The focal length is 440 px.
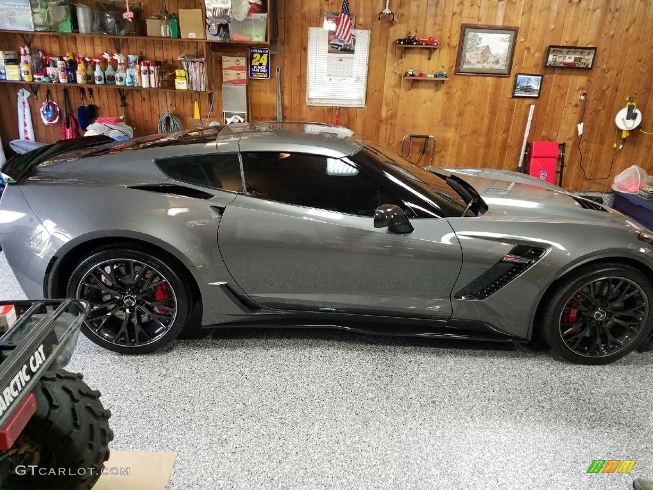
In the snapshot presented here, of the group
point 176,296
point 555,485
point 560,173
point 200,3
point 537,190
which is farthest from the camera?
point 560,173

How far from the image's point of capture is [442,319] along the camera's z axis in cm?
226

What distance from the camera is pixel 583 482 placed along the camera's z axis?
1728 mm

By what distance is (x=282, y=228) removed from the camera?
2.12m

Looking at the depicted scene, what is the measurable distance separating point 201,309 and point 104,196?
825 mm

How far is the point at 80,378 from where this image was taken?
4.85ft

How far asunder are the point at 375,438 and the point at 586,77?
5234 millimetres

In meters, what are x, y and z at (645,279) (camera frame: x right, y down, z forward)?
(1.59, 0.17, 2.21)

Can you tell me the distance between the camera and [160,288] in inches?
89.3

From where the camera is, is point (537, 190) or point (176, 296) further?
point (537, 190)

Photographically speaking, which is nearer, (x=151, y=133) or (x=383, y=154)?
(x=383, y=154)

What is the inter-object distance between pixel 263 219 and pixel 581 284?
5.20 ft

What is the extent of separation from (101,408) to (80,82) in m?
4.41

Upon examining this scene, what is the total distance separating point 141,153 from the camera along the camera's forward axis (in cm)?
228

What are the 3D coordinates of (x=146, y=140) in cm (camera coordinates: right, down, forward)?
(-102, -59, 252)

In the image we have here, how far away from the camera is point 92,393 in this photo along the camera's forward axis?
57.4 inches

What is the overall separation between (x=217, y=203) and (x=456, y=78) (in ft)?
13.2

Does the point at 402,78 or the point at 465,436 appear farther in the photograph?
the point at 402,78

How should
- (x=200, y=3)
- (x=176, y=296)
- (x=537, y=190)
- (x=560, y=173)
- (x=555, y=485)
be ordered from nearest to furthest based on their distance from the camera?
(x=555, y=485)
(x=176, y=296)
(x=537, y=190)
(x=200, y=3)
(x=560, y=173)

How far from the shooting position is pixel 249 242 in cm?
214

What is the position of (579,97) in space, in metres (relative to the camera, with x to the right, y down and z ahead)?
(3.04, -1.76, 5.32)

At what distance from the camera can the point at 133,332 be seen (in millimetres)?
2303

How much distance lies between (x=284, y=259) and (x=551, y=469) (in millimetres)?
1433
